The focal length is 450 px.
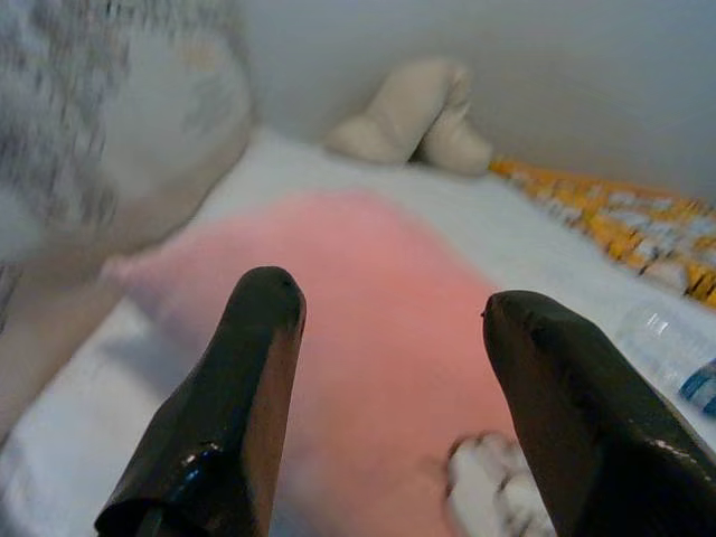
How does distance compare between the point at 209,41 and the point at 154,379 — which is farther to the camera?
the point at 209,41

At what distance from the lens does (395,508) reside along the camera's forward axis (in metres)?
0.220

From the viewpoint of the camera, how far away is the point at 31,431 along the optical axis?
0.310 m

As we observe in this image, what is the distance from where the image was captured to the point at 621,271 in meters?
0.812

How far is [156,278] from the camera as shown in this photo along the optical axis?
31.4cm

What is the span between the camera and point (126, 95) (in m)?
0.503

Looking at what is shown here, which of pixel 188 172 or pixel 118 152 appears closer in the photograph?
pixel 118 152

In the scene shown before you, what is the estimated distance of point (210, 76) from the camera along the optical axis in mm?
805

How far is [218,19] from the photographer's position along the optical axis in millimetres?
934

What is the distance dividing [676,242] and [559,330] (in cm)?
112.3

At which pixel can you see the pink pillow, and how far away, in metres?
[369,324], 0.289 metres

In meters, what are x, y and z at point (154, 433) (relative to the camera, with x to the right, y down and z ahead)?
(-0.027, 0.022, 0.060)

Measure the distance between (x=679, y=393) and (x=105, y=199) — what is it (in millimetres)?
632

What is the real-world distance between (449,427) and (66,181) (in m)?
0.369

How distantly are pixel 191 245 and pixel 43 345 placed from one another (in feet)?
0.455

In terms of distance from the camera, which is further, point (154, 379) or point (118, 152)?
point (118, 152)

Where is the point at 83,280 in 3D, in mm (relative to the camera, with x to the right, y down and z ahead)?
(-242, 12, 400)

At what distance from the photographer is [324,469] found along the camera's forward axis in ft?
0.791
